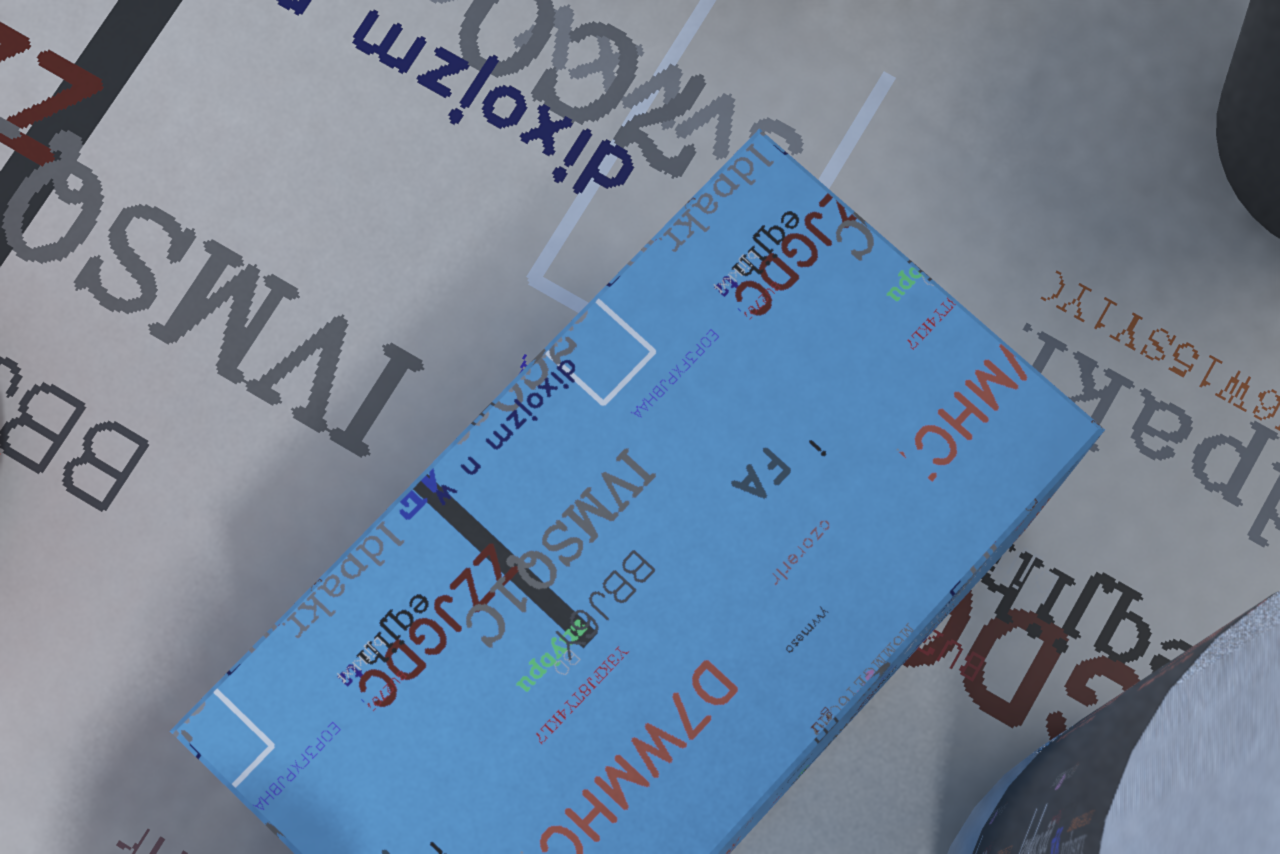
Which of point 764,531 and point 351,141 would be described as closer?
point 764,531

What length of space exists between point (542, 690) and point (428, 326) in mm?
109

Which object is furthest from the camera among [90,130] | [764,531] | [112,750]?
[90,130]

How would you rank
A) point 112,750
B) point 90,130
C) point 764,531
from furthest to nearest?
point 90,130 > point 112,750 > point 764,531

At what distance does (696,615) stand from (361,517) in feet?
0.33

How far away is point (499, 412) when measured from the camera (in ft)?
1.11

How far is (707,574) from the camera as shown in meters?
0.33

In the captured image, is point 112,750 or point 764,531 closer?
point 764,531

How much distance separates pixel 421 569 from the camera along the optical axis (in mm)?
334

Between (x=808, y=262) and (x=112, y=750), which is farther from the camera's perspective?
(x=112, y=750)

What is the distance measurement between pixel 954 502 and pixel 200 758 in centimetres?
11.1

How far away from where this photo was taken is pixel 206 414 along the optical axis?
0.42m

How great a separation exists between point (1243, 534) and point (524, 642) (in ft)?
0.48

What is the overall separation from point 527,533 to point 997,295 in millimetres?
124

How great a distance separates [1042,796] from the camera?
1.003ft

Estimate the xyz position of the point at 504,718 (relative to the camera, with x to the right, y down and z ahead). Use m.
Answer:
(-0.019, 0.040, 0.329)

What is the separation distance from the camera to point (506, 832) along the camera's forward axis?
325 mm

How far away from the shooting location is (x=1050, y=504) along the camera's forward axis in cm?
41.3

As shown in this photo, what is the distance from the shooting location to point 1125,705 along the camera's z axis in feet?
0.94

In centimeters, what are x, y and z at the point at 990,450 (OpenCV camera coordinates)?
(5.0, 0.3, 33.7)

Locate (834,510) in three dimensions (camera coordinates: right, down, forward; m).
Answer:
(0.027, 0.012, 0.335)

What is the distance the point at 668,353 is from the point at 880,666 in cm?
5.4

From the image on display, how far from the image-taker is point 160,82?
1.418ft
